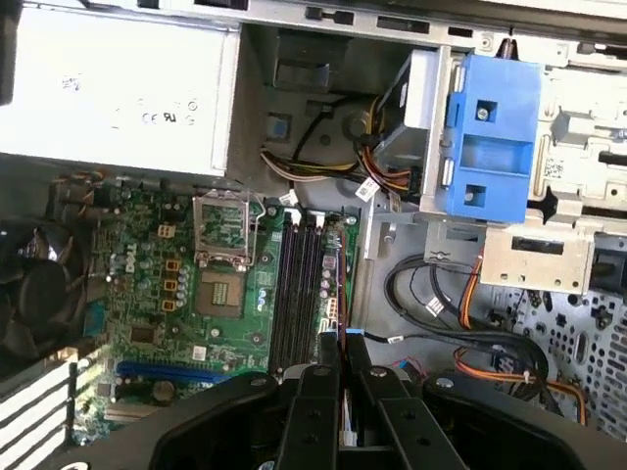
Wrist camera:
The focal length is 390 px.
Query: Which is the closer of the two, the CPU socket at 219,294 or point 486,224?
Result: Point 486,224.
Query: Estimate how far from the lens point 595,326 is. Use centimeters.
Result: About 25.7 centimeters.
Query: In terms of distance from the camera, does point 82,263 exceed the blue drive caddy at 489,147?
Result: Yes.
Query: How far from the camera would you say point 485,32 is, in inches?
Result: About 7.7 inches.
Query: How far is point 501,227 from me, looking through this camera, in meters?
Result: About 0.209 meters.
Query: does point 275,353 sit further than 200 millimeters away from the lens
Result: Yes.
